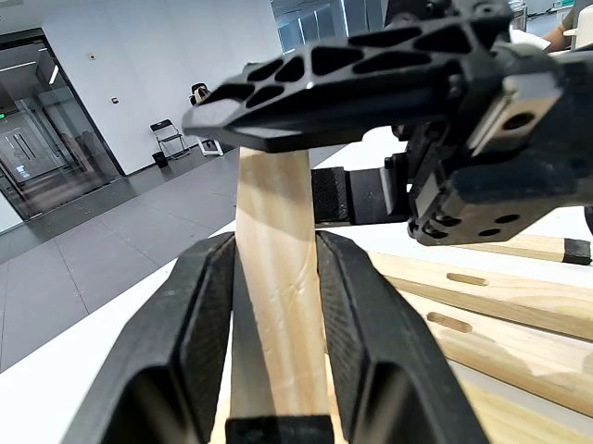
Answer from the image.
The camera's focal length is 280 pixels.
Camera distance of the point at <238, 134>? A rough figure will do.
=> Roughly 3 inches.
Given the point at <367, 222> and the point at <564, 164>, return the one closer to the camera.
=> The point at <564, 164>.
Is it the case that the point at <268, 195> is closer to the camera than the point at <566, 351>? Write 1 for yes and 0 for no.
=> 1
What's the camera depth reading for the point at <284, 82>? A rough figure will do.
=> Roughly 3 inches.
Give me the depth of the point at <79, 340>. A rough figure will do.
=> Roughly 15 inches.
